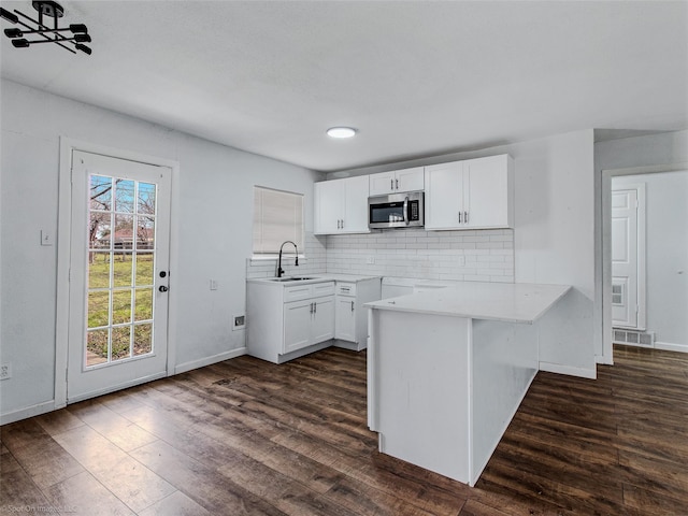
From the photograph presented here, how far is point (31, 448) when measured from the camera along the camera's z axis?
2.27 m

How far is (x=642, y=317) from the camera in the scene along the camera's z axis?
4.76m

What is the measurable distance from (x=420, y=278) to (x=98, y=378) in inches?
140

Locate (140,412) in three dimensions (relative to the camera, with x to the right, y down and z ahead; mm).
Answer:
(-1562, 1183, 2803)

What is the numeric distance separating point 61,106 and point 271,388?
9.40 feet

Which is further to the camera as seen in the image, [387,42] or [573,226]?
[573,226]

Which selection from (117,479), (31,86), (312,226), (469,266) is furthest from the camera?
(312,226)

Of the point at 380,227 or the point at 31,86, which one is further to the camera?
the point at 380,227

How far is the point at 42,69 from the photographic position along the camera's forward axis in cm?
245

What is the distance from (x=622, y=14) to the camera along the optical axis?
1.84 metres

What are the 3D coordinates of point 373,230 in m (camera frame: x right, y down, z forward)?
(0.40, -0.37, 4.96)

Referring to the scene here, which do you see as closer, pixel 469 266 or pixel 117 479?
pixel 117 479

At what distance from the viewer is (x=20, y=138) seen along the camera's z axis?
2.66 meters

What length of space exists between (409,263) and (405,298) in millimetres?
2332

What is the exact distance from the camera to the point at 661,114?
315 centimetres

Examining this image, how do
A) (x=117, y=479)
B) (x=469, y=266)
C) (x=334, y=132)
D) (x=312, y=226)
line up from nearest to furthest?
(x=117, y=479) < (x=334, y=132) < (x=469, y=266) < (x=312, y=226)

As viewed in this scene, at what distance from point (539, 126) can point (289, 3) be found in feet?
8.91

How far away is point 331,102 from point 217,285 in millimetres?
2310

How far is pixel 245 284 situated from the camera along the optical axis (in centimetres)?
436

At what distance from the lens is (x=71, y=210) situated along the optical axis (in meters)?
2.92

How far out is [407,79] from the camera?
253cm

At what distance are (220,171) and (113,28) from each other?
2137 millimetres

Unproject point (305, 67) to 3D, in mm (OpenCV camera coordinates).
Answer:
(-249, -1245, 2385)
